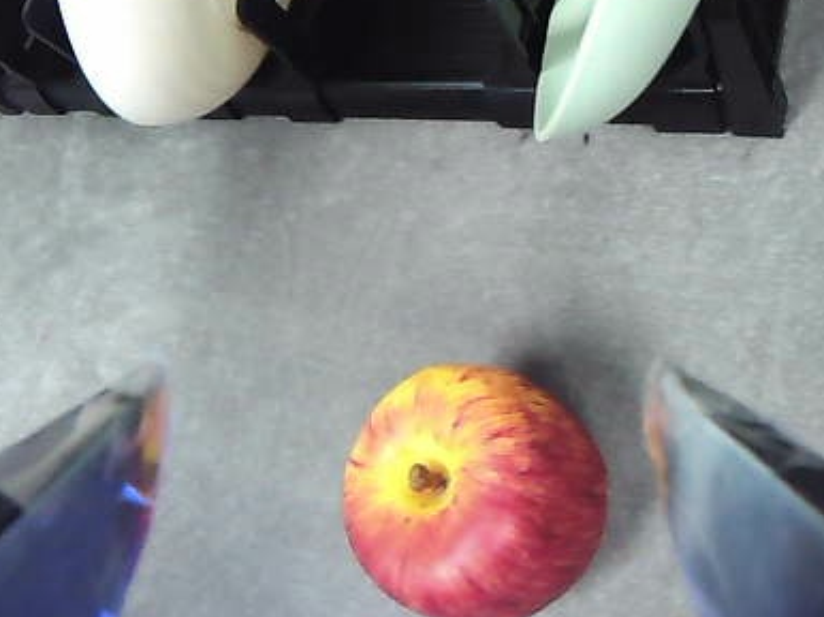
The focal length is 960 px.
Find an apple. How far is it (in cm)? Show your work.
Position in the image: (477, 479)
Endpoints: (344, 495), (605, 495)
Apparent size = 605 - 344 = 261 px
Real size ≈ 7.4 cm
Depth = focal length * real size / apparent size = 960 * 7.4 / 261 = 27.2 cm
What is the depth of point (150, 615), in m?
0.36
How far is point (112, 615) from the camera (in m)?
0.11
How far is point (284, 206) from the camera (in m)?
0.40
